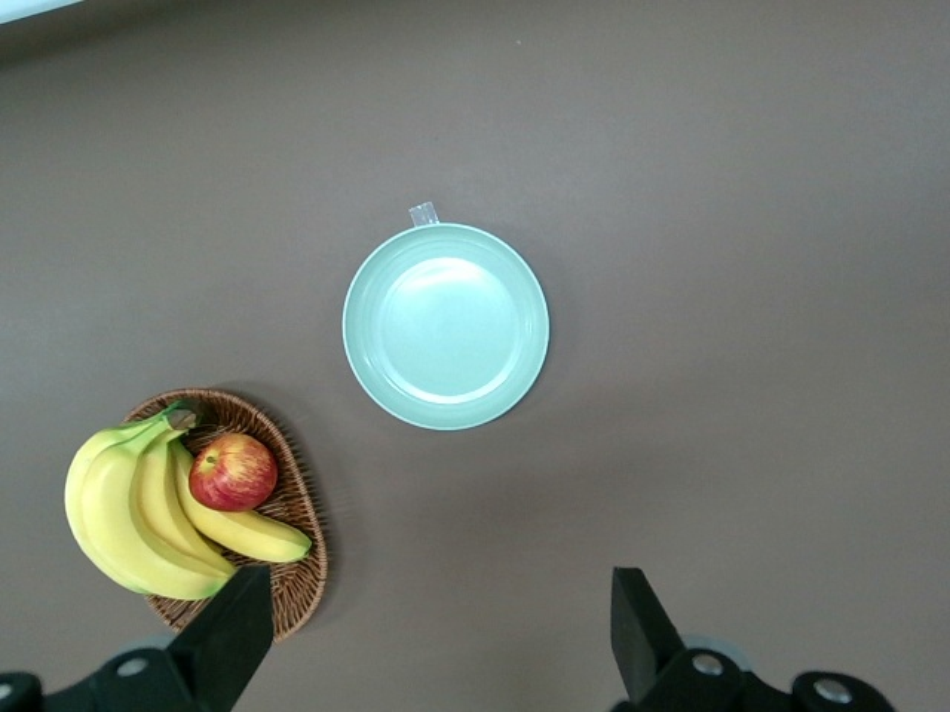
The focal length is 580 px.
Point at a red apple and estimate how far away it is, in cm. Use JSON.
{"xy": [232, 478], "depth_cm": 52.9}
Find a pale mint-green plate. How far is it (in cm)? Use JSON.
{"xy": [447, 330], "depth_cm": 56.9}
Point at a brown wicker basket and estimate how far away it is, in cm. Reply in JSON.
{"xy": [299, 582], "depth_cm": 59.9}
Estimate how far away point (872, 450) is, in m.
0.56
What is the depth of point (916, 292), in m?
0.54
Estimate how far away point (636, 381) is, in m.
0.57
